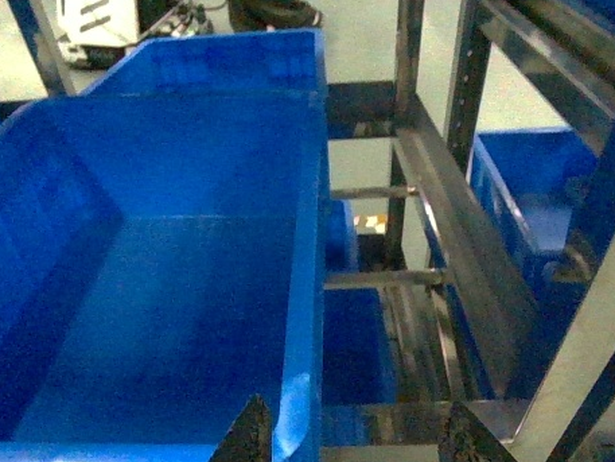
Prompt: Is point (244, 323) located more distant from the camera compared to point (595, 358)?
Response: yes

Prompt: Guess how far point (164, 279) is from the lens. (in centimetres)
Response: Estimated at 58.6 cm.

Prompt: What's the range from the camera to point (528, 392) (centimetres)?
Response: 39.6 cm.

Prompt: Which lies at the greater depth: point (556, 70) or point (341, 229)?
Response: Point (341, 229), it's more distant.

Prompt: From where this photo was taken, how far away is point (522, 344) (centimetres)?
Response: The depth is 43.9 cm.

